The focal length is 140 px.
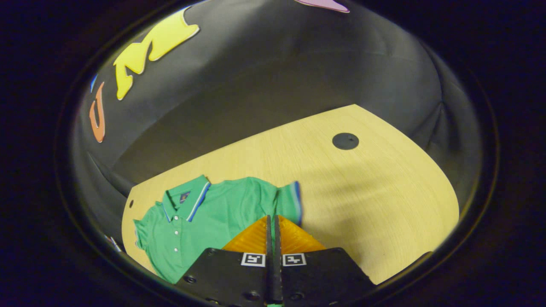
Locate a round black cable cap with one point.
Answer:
[345, 140]

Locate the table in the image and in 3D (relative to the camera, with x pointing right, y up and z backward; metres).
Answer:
[362, 204], at (0.119, -0.072, -0.144)

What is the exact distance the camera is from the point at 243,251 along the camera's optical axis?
0.233ft

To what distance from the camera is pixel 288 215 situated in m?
0.167

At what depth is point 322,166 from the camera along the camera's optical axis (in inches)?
8.42

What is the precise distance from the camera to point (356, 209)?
14.4 cm

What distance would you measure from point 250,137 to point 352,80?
1.046 feet

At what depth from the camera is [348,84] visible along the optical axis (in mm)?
260

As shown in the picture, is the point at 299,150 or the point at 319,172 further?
the point at 299,150

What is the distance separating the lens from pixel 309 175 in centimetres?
21.1

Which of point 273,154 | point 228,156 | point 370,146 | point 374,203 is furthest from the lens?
point 228,156

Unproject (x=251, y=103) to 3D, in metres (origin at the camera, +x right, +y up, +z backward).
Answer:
(-0.048, 0.134, -0.278)

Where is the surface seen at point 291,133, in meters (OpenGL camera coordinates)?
(0.041, 0.062, -0.308)

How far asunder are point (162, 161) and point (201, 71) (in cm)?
35.0

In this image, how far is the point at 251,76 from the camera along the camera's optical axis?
0.227m

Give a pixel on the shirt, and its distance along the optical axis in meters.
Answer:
[204,209], 0.216 meters

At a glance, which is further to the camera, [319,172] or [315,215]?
[319,172]

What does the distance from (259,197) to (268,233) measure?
0.107m

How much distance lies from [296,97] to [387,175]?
0.258 metres

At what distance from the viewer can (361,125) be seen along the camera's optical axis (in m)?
0.252
